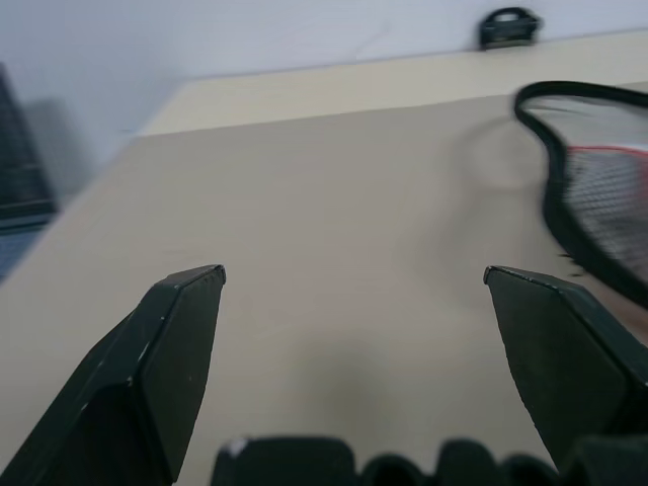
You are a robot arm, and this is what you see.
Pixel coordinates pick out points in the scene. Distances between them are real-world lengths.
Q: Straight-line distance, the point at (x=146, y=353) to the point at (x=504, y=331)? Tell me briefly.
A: Looks like 7.8 cm.
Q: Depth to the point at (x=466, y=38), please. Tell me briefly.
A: Depth: 61.7 cm.
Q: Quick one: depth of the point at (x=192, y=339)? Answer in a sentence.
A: Its depth is about 7.8 cm.
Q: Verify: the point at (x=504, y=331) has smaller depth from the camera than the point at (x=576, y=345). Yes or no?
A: no
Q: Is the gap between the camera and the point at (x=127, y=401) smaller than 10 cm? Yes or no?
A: yes
